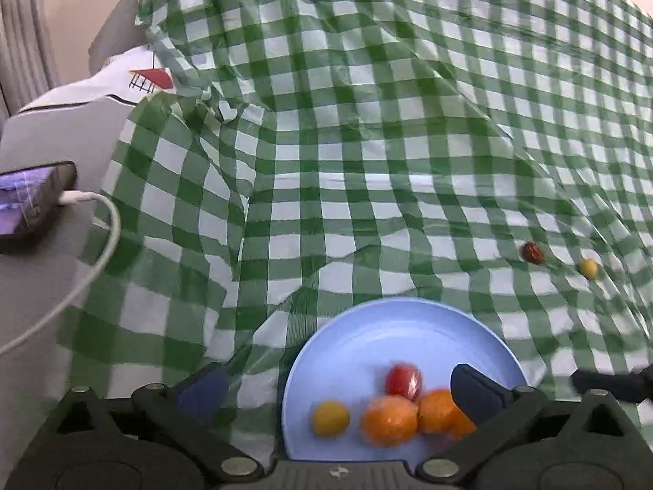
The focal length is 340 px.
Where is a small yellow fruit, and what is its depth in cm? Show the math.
Pixel: (330, 417)
Endpoints: (311, 419), (350, 419)
Apparent span = 350 - 311 = 39 px
True span: about 2.7 cm
Depth = focal length * true span / apparent span = 340 * 2.7 / 39 = 23.5 cm
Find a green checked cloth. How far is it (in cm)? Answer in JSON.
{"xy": [355, 138], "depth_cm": 45.4}
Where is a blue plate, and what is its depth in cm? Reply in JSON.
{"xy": [345, 361], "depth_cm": 26.6}
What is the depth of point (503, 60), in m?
0.422
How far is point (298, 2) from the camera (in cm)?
35.8
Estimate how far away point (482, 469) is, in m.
0.056
